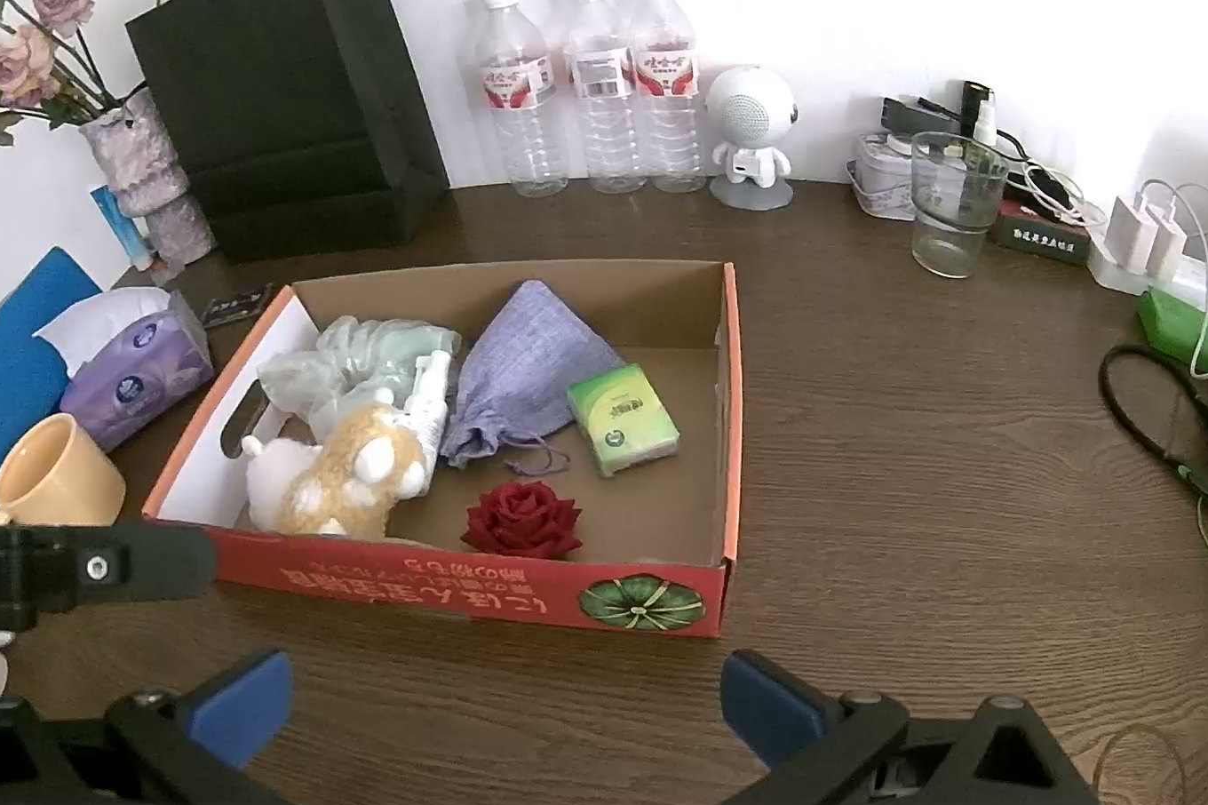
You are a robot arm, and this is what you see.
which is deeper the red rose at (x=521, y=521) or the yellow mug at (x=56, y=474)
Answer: yellow mug
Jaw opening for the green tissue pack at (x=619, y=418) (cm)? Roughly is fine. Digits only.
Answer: 5
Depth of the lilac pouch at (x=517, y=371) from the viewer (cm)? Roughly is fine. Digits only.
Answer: 41
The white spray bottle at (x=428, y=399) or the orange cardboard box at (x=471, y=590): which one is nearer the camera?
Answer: orange cardboard box
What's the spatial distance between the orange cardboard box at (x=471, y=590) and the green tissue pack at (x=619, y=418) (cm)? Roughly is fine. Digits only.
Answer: 14
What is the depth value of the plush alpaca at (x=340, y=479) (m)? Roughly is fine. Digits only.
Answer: 0.35
